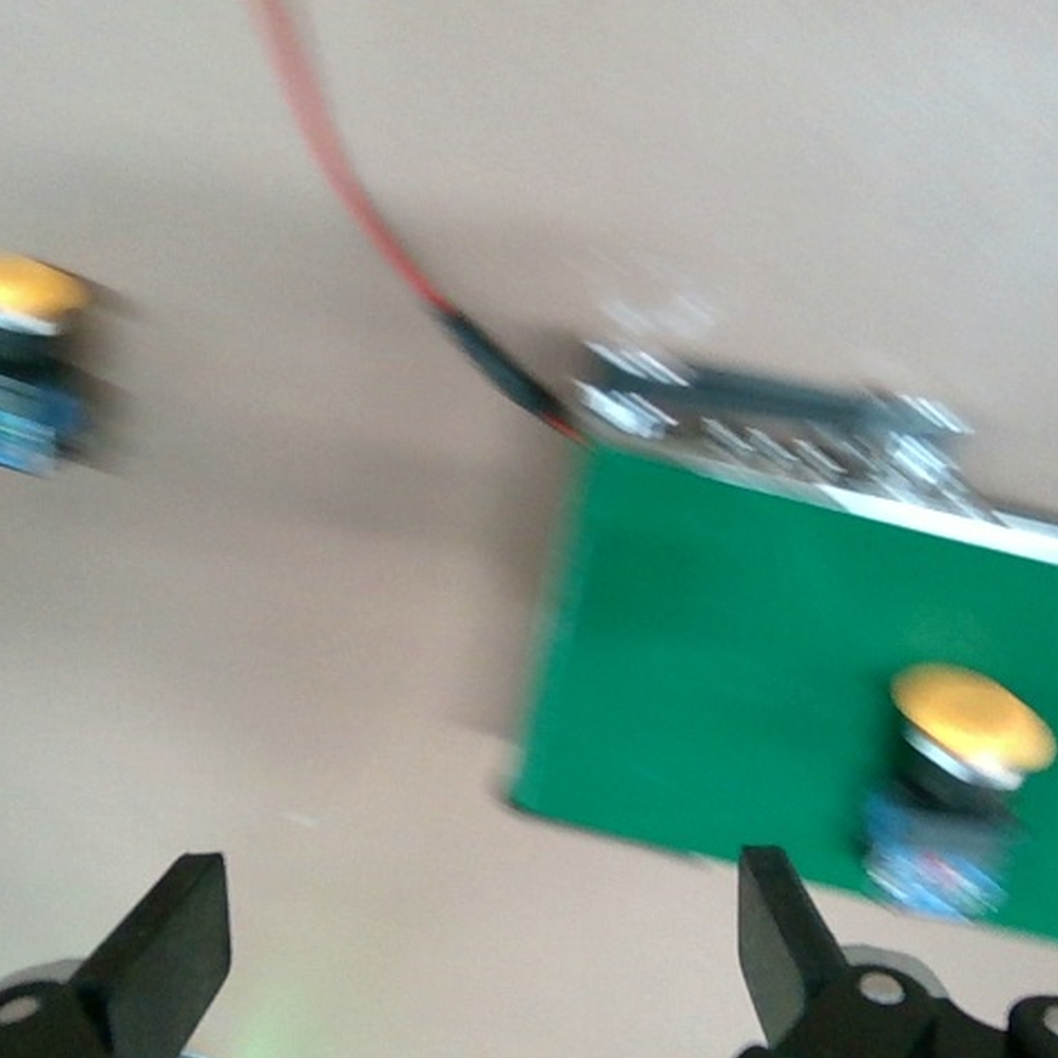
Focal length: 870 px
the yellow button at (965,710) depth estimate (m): 0.28
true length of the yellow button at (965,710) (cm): 6
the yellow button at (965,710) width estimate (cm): 3
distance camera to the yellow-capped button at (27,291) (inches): 13
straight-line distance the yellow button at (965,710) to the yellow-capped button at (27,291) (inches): 14
